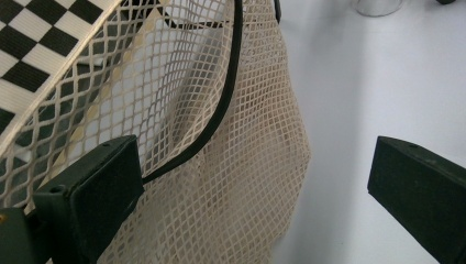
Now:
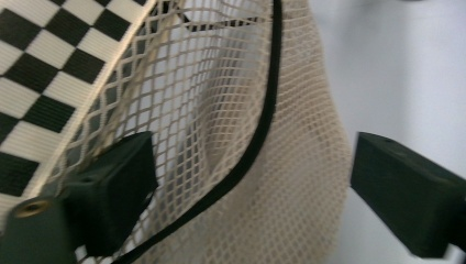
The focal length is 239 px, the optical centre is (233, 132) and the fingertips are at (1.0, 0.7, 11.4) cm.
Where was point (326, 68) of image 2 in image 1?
[289, 70]
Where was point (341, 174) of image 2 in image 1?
[301, 167]
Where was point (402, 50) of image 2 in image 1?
[359, 59]
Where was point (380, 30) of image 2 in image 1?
[342, 40]
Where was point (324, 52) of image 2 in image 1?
[287, 54]
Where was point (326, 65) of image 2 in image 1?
[289, 67]
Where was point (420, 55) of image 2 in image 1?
[373, 64]
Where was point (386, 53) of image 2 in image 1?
[346, 61]
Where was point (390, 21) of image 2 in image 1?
[351, 33]
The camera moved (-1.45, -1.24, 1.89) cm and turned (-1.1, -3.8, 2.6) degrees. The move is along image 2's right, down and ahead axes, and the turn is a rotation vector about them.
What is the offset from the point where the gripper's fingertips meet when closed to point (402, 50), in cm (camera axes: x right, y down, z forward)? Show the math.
Match in image 1: (359, 59)
Lens distortion: small
Without the rotation = (359, 59) rotated by (1.1, 3.8, -2.6) degrees = (377, 45)
Parallax in x = 377 - 402 = -25 px
Pixels from centre = 377 - 233 = 144 px
Depth = (focal length * move right - pixels from centre * move ahead) / parallax = (239 * (-1.45) - 144 * 1.89) / (-25) = (-346.55 - 272.16) / (-25) = -618.71 / (-25) = 24.7 cm
Right of the camera: about 17.7 cm
Down from the camera: about -8.6 cm
Offset = (right, down, depth) - fingertips = (17.7, -8.6, 24.7) - (1.0, 0.7, 11.4) = (16.7, -9.3, 13.3) cm
Between the fingers? no
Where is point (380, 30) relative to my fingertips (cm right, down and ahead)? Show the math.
Match in image 1: (342, 40)
Lens distortion: small
Without the rotation = (342, 40) rotated by (1.1, 3.8, -2.6) degrees = (358, 26)
Parallax in x = 358 - 380 = -22 px
Pixels from centre = 358 - 233 = 125 px
Depth = (focal length * move right - pixels from centre * move ahead) / parallax = (239 * (-1.45) - 125 * 1.89) / (-22) = (-346.55 - 236.25) / (-22) = -582.8 / (-22) = 26.5 cm
Right of the camera: about 16.5 cm
Down from the camera: about -11.4 cm
Offset = (right, down, depth) - fingertips = (16.5, -11.4, 26.5) - (1.0, 0.7, 11.4) = (15.5, -12.1, 15.1) cm
Between the fingers? no
